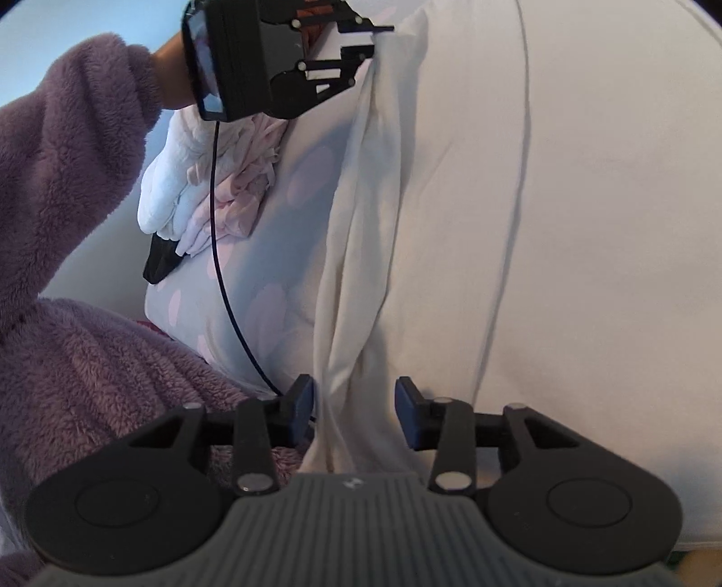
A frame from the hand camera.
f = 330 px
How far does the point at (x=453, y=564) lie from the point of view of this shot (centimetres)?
3.6 cm

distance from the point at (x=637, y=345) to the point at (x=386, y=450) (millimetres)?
144 mm

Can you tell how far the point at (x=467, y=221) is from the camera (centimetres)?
18.7 cm

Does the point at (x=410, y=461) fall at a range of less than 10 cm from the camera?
no

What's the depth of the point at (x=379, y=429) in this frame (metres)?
0.191 m

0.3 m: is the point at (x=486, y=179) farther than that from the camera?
no

